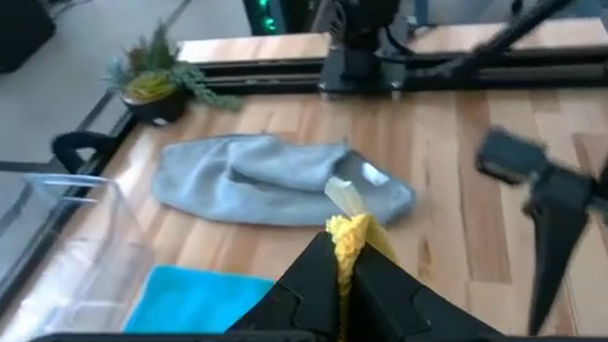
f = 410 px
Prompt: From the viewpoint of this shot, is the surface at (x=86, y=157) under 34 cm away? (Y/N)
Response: N.

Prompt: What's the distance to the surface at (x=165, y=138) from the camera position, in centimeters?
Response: The surface at (x=165, y=138) sits about 64.1 cm away.

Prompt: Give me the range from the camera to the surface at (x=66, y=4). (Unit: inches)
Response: Approximately 150.0 in.

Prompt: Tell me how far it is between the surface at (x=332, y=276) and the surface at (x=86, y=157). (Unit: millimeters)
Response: About 660 mm, straight-line.

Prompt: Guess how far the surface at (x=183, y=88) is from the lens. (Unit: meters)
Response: Maybe 0.653 m.

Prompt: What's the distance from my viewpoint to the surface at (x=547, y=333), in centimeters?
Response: Close to 34.6 cm.

